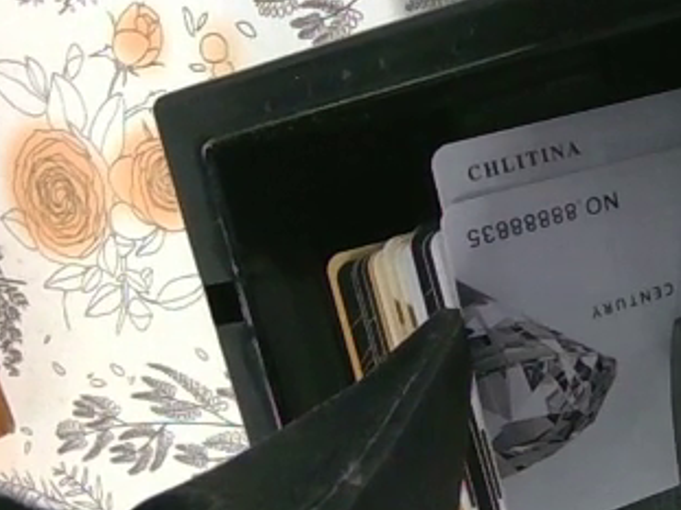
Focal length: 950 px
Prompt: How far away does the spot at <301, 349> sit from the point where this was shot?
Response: About 161 millimetres

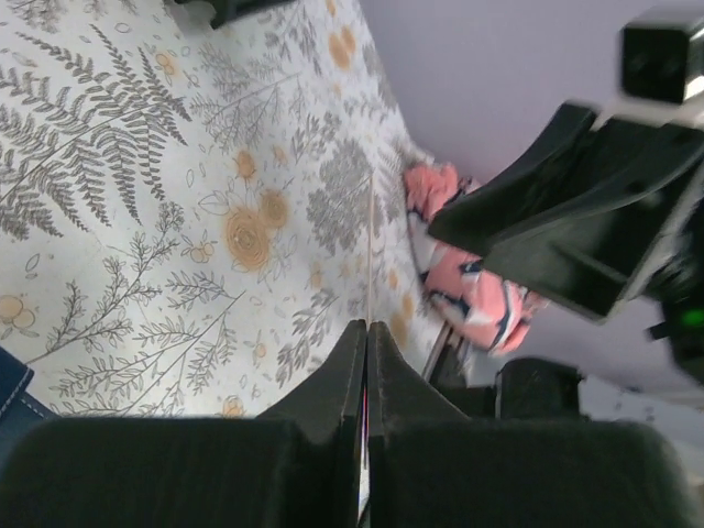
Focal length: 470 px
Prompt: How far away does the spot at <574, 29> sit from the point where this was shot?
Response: About 555 millimetres

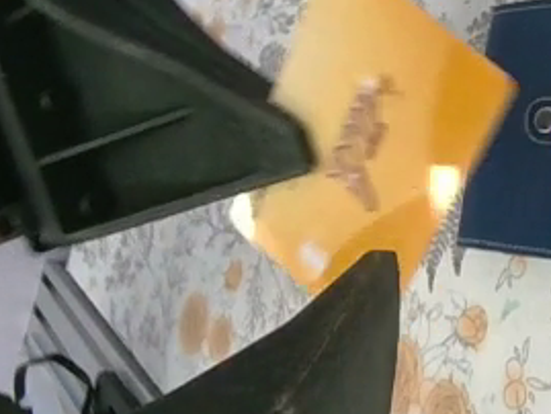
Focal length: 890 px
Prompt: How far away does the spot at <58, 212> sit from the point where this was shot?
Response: About 255 millimetres

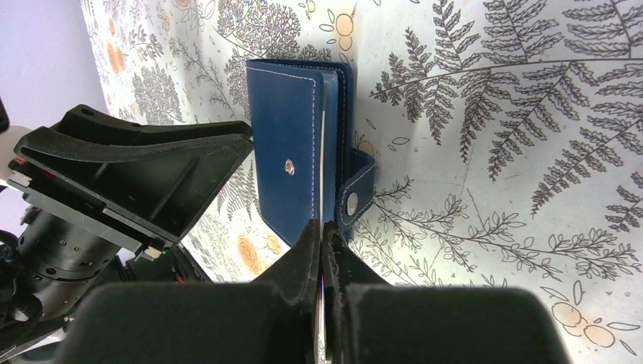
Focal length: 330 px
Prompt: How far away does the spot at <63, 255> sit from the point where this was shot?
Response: About 217 millimetres

